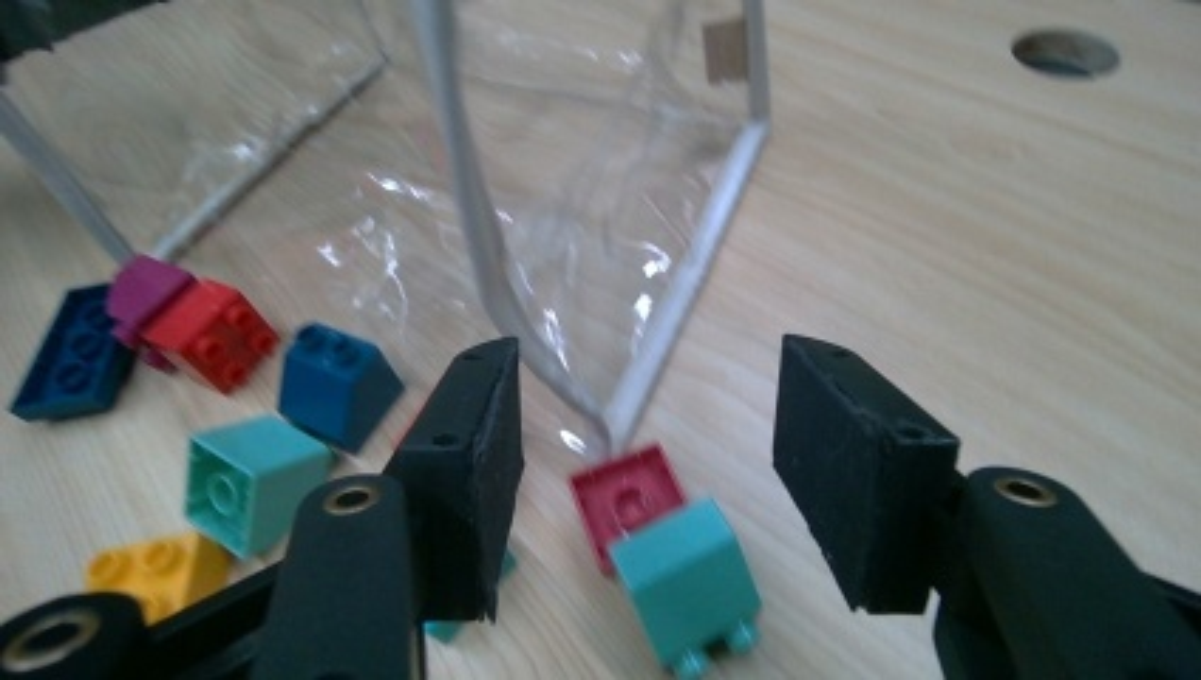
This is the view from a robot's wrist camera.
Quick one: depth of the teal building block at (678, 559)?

15.5 cm

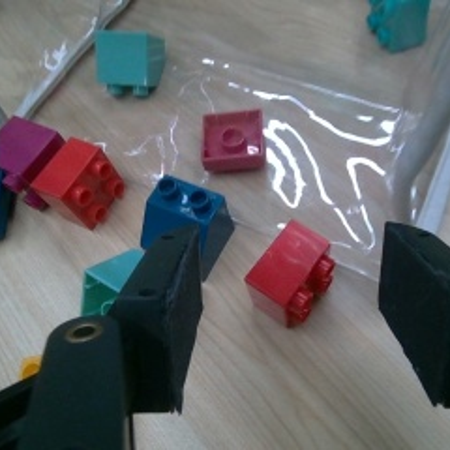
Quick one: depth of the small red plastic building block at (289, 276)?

15.2 cm

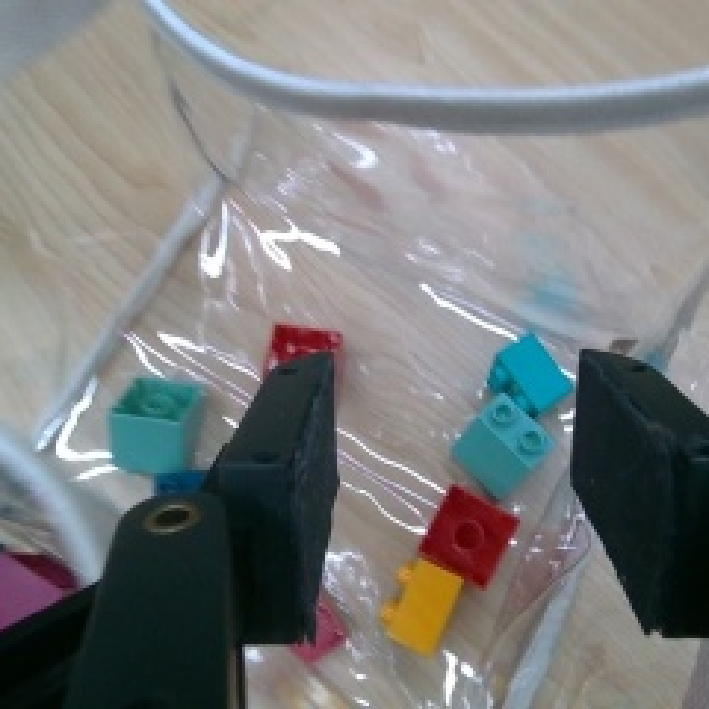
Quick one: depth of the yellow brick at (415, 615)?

24.2 cm

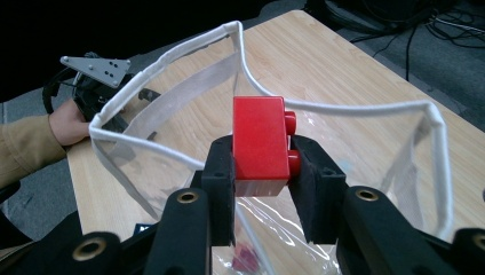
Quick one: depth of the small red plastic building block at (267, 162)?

9.4 cm

